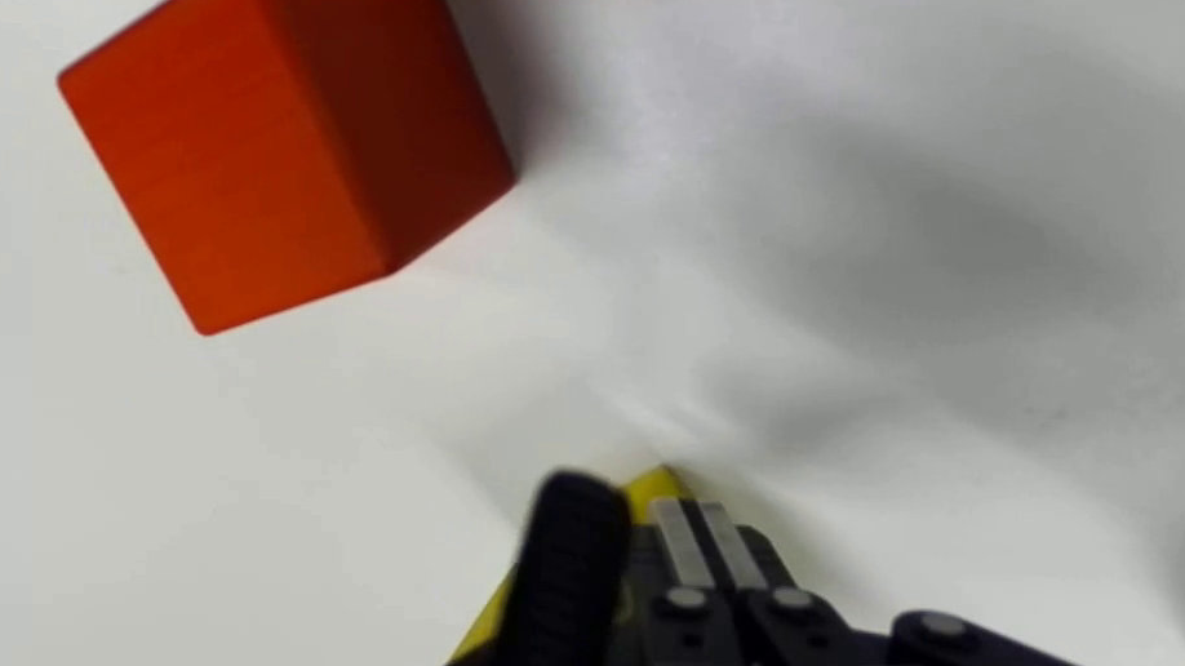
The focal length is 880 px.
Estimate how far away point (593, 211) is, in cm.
17.6
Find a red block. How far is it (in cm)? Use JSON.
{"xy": [278, 105], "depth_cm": 13.5}
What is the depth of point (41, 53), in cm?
21.5
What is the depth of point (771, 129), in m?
0.155
